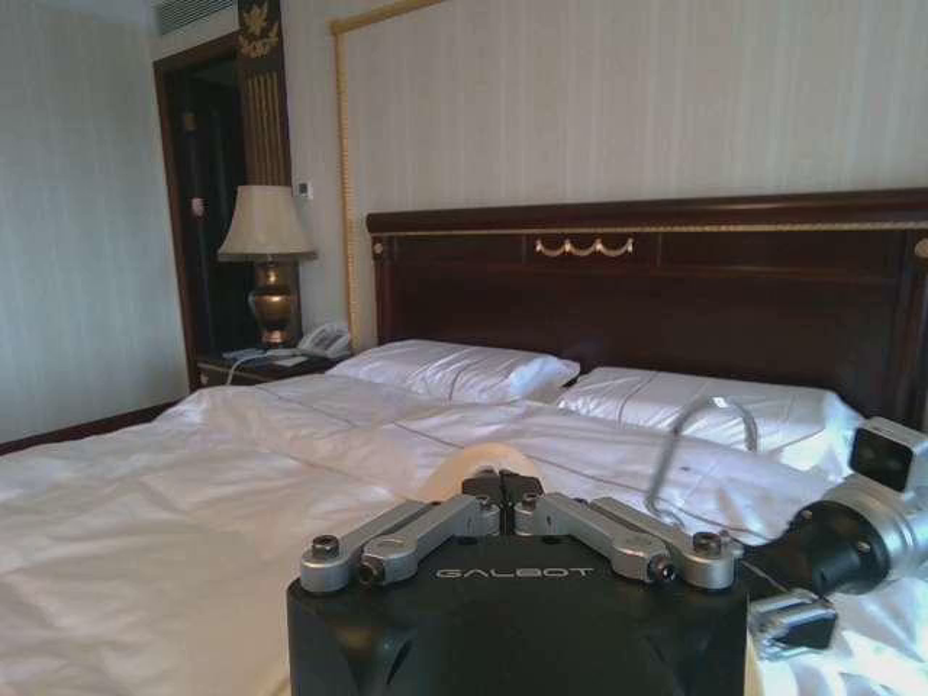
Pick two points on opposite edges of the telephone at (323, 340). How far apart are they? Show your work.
Actual span ≈ 20.6 cm
Edges: (302, 340), (350, 340)
Span in pixels = 350 - 302 = 48 px
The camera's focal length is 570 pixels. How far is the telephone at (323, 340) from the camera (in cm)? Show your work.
Distance from the camera = focal length * actual span / span in pixels = 570 * 20.6 / 48 = 244.6 cm
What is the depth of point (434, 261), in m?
2.272
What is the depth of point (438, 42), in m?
2.141
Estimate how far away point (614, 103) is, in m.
1.810
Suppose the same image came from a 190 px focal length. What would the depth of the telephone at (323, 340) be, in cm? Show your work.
Distance from the camera = focal length * actual span / span in pixels = 190 * 20.6 / 48 = 81.5 cm
